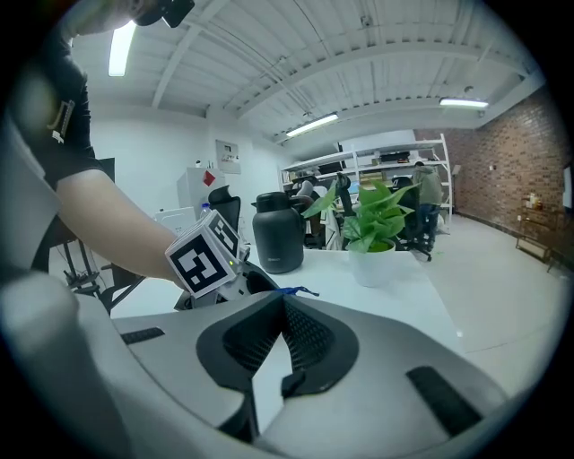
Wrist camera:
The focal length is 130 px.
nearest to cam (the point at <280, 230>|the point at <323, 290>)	the point at <323, 290>
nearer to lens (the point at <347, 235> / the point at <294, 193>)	the point at <347, 235>
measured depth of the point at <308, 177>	1.46 meters
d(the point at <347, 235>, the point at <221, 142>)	2.56 meters
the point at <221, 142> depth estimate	1.99 meters
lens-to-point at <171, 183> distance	1.47 meters
